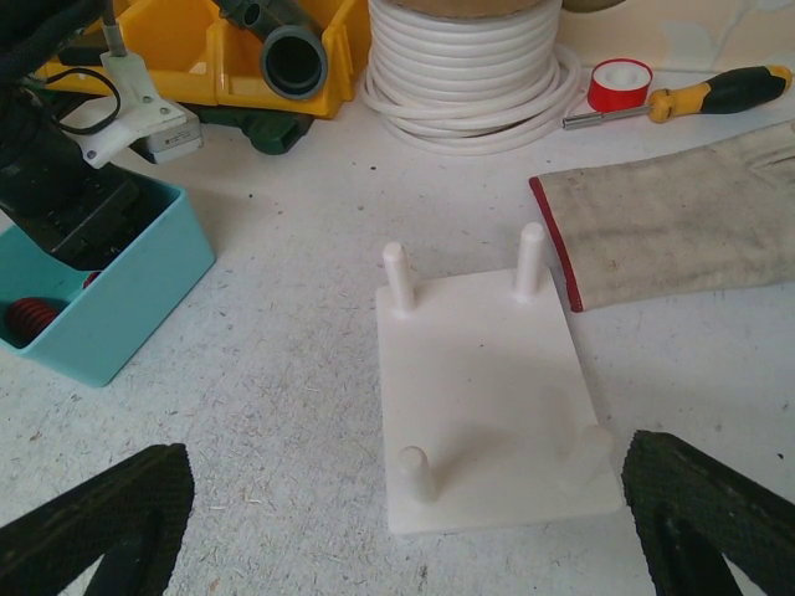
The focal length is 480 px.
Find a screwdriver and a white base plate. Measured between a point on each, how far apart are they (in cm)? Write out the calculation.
Screwdriver: pixel (738, 90), depth ≈ 39.2 cm
White base plate: pixel (485, 390), depth ≈ 28.3 cm
Gap in the image plane ≈ 32.1 cm
Depth gap = 39.2 - 28.3 = 10.9 cm
Straight-line distance = √(gap in the image plane² + depth gap²) = √(32.1² + 10.9²) = 33.9 cm
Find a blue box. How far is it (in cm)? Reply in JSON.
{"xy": [108, 319], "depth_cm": 31.3}
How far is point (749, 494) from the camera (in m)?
0.064
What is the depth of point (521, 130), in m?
0.412
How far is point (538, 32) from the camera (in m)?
0.368
